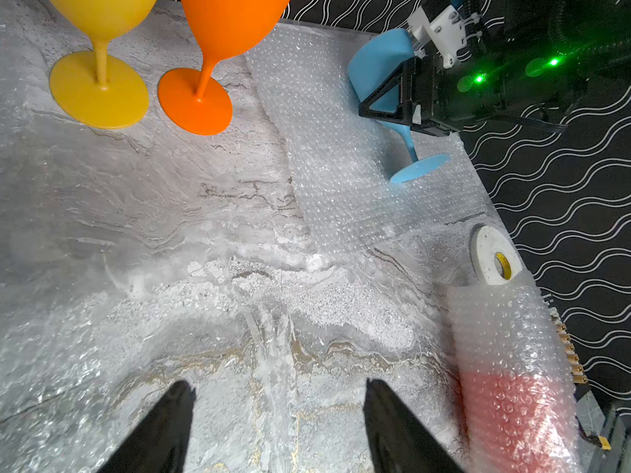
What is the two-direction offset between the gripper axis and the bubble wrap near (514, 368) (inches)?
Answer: right: 9.0 inches, down: 6.0 inches
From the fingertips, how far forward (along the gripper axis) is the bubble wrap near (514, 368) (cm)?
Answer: about 14.2 centimetres
